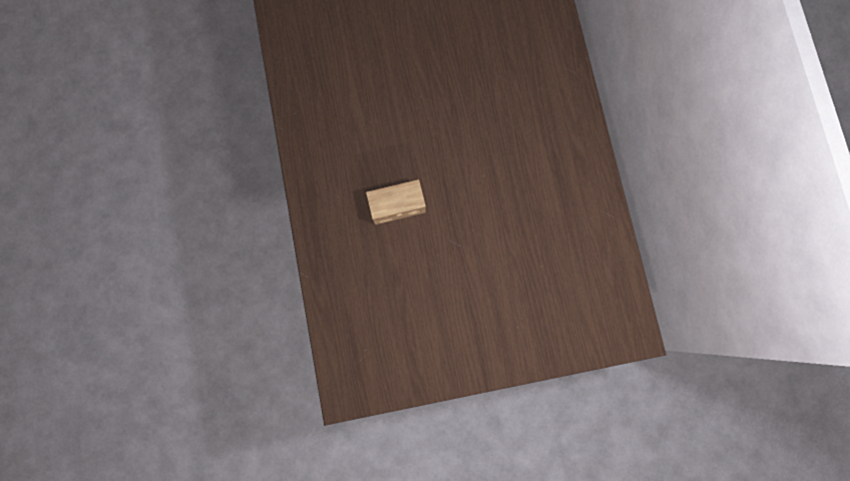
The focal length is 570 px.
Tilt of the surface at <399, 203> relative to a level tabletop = 0°
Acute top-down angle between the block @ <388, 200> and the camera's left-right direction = 14°
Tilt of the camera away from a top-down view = 9°
